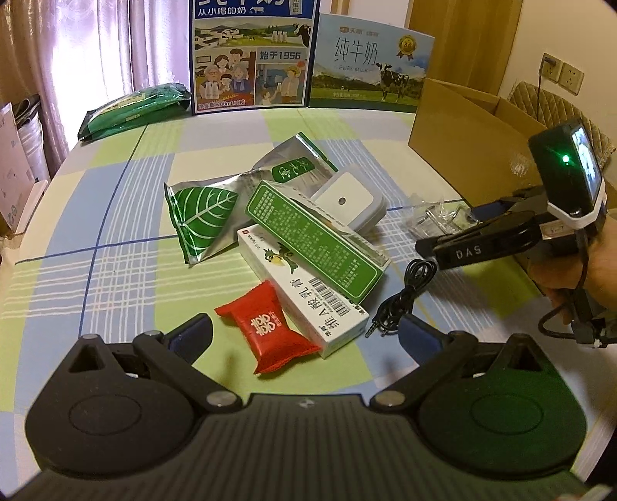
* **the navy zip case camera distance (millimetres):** No navy zip case in view.
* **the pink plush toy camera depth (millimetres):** No pink plush toy in this image.
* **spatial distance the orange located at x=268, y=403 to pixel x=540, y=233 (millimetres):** No orange visible.
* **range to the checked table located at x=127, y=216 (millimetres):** 270
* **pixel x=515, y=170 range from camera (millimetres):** 263
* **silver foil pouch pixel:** x=204, y=216
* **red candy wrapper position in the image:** x=270, y=335
